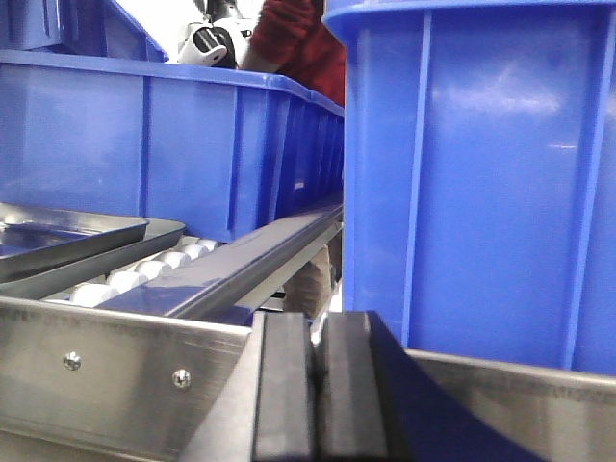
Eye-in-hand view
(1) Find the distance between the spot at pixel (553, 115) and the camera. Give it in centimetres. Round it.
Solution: Maybe 19 centimetres.
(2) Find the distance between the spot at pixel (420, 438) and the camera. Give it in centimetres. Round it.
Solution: Maybe 7 centimetres.
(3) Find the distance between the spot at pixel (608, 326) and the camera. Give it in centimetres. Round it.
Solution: Maybe 20 centimetres.
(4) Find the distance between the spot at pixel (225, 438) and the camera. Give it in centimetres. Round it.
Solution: Maybe 7 centimetres.
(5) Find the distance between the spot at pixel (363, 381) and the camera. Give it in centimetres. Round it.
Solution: Maybe 9 centimetres.
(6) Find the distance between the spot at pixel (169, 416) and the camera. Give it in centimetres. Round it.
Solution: Maybe 21 centimetres.
